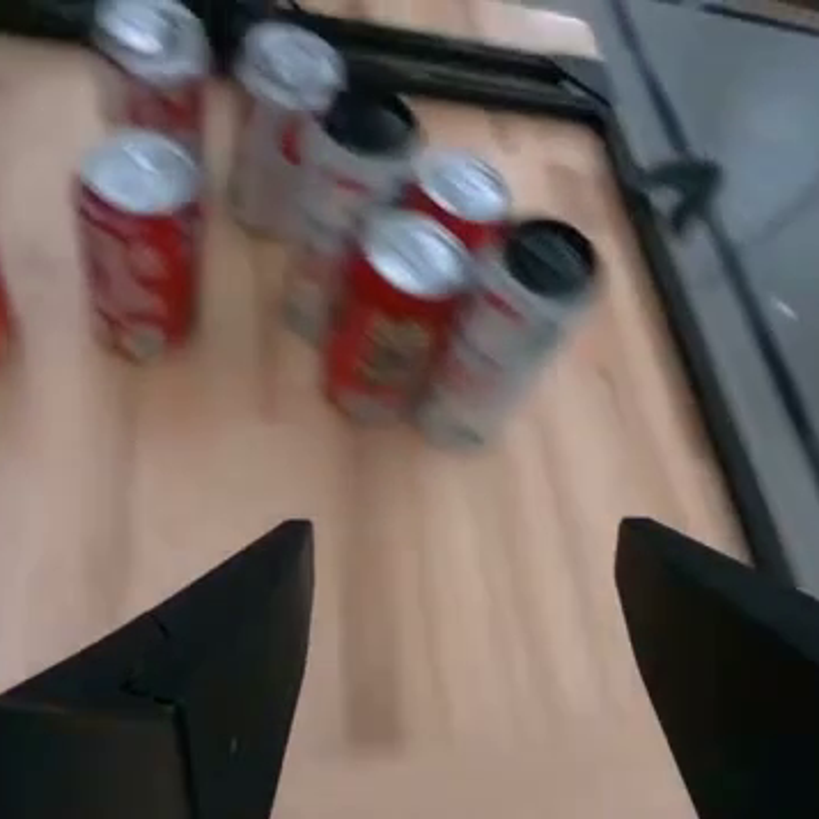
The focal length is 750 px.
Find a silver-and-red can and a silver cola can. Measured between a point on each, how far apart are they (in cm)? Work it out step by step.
Silver-and-red can: pixel (138, 191), depth ≈ 35.8 cm
Silver cola can: pixel (526, 306), depth ≈ 35.6 cm
Gap in the image plane ≈ 19.4 cm
Depth gap = 35.8 − 35.6 = 0.2 cm
Straight-line distance = √(gap in the image plane² + depth gap²) = √(19.4² + 0.2²) = 19.4 cm
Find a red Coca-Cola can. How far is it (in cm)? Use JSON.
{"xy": [459, 193], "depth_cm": 41.8}
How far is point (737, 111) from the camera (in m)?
2.497
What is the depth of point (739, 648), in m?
0.074
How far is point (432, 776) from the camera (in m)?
0.238
